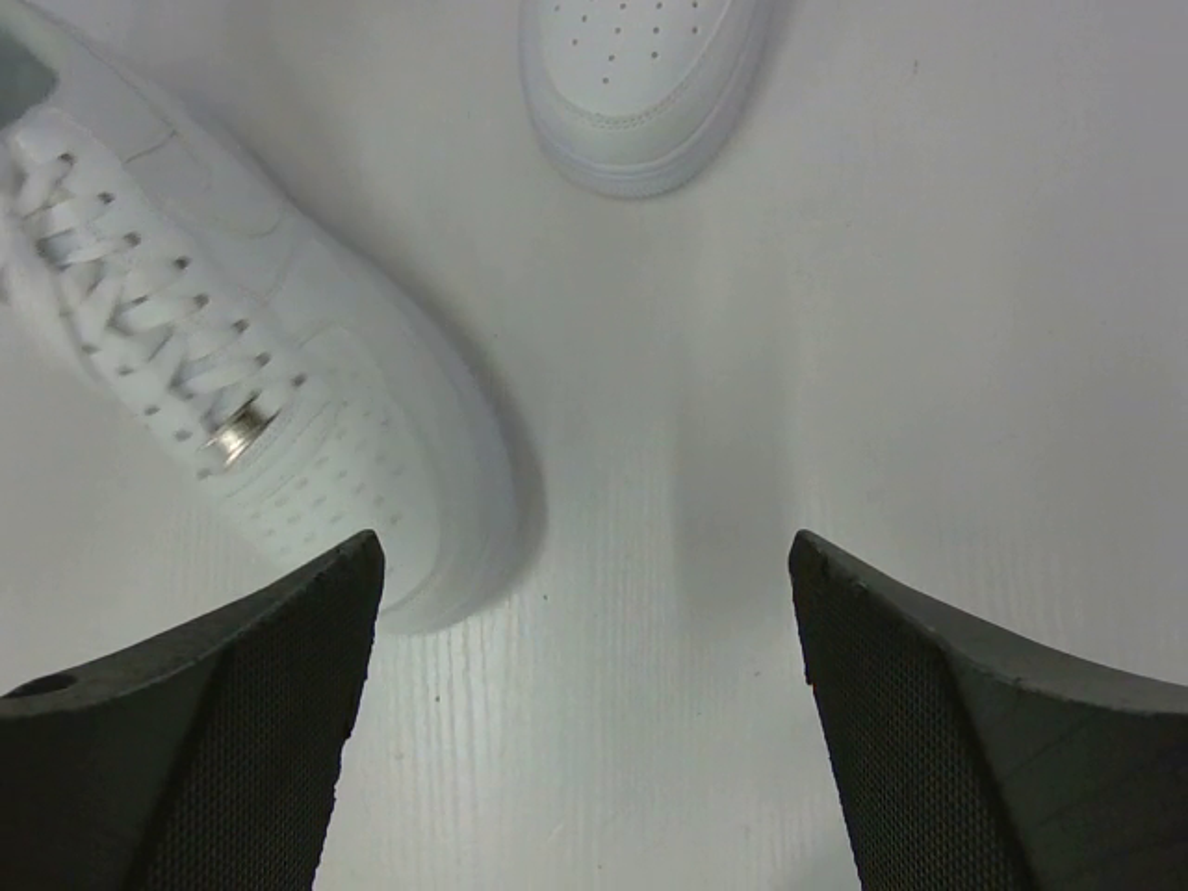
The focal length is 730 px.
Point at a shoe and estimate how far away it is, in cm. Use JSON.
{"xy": [294, 381], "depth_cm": 23.4}
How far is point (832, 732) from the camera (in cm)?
12.1
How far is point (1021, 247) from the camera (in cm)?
27.0
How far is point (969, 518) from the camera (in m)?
0.265
